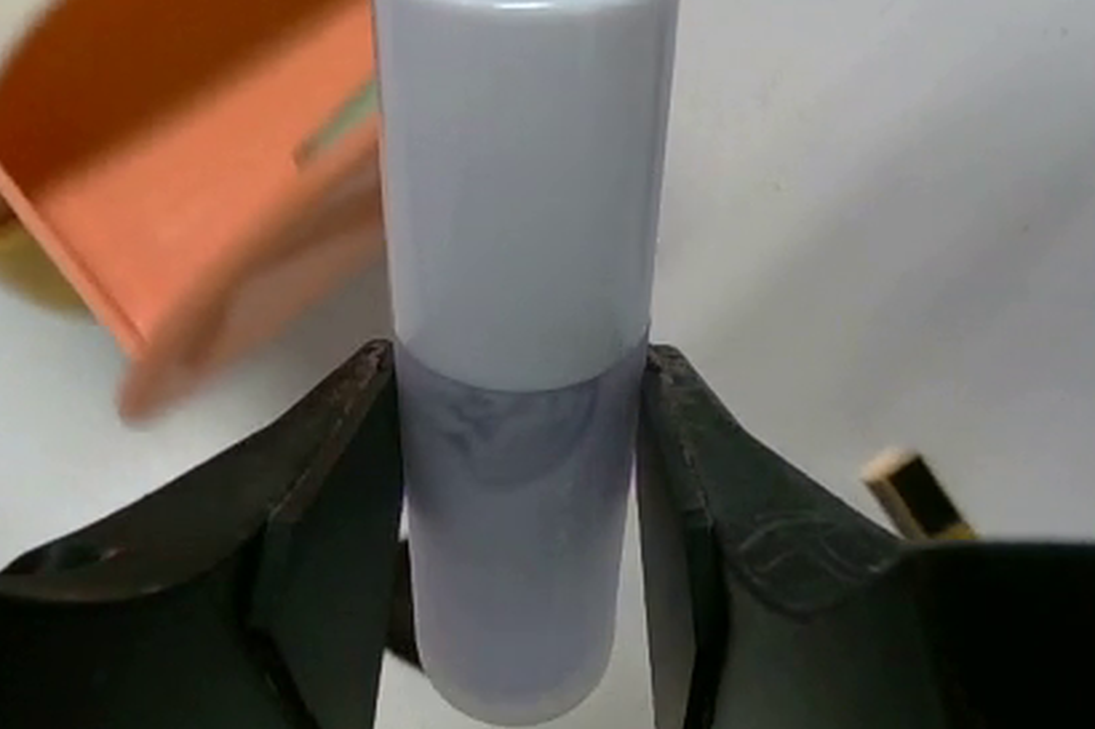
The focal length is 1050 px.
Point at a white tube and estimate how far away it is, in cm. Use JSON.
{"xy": [530, 6], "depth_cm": 8.8}
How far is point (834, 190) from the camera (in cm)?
53.3
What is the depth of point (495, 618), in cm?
14.0
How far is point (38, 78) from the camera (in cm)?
29.8
